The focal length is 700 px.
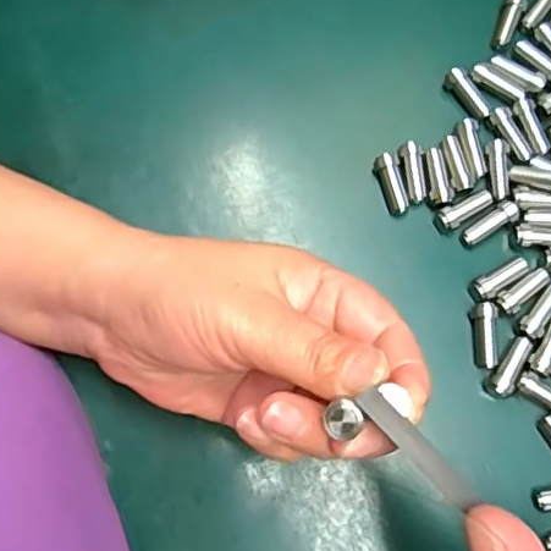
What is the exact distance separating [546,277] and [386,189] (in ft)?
0.258

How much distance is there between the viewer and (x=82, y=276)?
244 mm

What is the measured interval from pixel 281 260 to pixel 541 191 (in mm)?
136

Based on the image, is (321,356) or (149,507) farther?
(149,507)

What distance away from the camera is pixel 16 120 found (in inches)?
12.49

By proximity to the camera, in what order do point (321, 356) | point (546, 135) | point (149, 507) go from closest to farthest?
point (321, 356) < point (149, 507) < point (546, 135)

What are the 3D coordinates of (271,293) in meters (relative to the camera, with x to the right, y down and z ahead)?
(-0.001, 0.006, 0.228)

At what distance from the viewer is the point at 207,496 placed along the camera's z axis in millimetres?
282

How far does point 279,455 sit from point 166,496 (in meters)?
0.082

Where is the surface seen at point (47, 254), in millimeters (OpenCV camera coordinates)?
(-80, -7, 248)

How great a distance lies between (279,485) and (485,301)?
11.4cm

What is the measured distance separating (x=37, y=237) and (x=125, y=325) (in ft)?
0.156

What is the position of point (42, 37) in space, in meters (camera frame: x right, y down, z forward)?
(-0.110, -0.113, 0.330)

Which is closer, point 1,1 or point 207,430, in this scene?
point 207,430

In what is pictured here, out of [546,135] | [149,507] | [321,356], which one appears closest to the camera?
[321,356]

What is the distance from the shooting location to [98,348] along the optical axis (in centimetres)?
25.2

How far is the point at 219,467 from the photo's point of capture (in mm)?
285

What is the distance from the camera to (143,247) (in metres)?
0.244

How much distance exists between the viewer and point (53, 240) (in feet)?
0.819

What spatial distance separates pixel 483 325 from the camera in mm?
292

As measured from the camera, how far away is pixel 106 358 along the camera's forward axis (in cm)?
25.1

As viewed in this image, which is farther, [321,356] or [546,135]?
[546,135]
